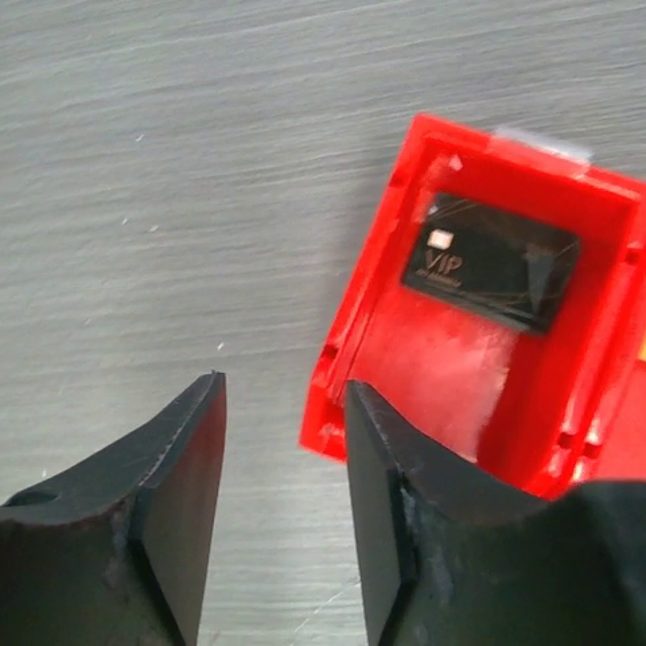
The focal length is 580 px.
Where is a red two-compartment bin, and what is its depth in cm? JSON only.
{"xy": [547, 404], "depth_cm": 29.3}
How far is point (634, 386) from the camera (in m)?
0.324
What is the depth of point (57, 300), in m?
0.394
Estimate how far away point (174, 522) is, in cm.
9.0
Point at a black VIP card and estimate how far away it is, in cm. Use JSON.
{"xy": [491, 261], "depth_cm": 33.4}
